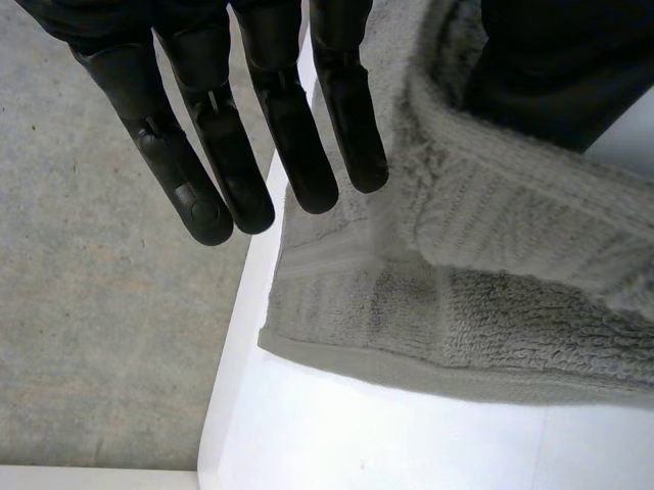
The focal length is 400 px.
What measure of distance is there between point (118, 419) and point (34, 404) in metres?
0.105

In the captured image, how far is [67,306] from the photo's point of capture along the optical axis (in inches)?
21.25

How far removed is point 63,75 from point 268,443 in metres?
0.540

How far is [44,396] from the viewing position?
0.530m

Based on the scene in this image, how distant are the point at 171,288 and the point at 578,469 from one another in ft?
1.854

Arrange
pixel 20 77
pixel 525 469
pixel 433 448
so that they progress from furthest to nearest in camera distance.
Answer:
pixel 20 77
pixel 433 448
pixel 525 469

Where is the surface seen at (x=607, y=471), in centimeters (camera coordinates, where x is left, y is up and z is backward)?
(-7.8, -6.3, -11.2)

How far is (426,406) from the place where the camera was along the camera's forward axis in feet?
0.596

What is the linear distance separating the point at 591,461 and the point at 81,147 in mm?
629

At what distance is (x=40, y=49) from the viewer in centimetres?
52.5

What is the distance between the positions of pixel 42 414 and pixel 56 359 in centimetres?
7.4

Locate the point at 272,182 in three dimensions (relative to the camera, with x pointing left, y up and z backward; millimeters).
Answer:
(84, 101, -609)

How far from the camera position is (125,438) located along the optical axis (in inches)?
22.43

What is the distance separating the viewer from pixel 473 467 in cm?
15.1

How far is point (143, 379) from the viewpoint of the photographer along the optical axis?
579 millimetres

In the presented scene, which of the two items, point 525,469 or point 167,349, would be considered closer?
point 525,469

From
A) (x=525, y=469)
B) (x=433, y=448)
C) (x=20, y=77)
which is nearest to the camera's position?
(x=525, y=469)

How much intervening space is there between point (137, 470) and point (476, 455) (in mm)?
577

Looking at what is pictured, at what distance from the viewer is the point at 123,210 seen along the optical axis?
566mm

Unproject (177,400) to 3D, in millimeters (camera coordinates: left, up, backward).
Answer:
(226, -229, -598)

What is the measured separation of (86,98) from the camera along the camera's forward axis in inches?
21.50

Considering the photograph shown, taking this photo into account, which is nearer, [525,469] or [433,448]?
[525,469]
